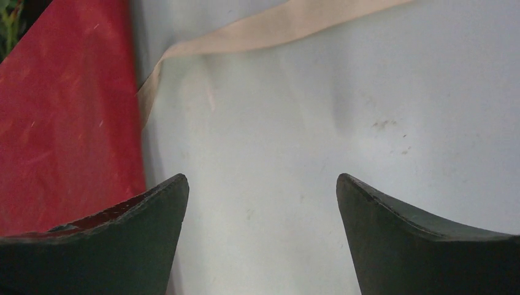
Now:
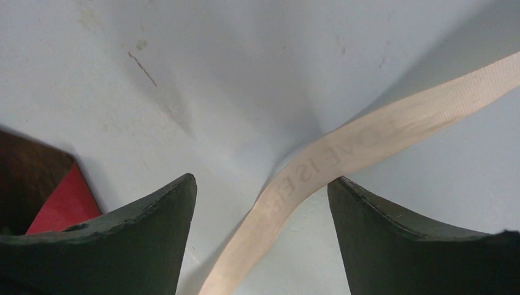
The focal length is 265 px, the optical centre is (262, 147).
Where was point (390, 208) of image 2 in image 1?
on the gripper
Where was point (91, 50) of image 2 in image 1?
out of view
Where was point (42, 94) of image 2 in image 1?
out of view
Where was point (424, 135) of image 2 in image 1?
out of view
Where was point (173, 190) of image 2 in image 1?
on the gripper
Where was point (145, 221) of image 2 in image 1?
on the gripper
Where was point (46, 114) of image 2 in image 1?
out of view
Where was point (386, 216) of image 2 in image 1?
on the gripper
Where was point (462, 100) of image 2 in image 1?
out of view
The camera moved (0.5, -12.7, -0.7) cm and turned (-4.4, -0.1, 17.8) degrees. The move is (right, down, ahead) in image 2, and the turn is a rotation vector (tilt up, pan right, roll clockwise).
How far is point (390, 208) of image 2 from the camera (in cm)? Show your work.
In image 1: it moves with the camera, so can't triangulate
Depth by eye: about 9.4 cm
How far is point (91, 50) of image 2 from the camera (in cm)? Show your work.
In image 1: out of view, so can't triangulate
Depth by eye: about 16.7 cm
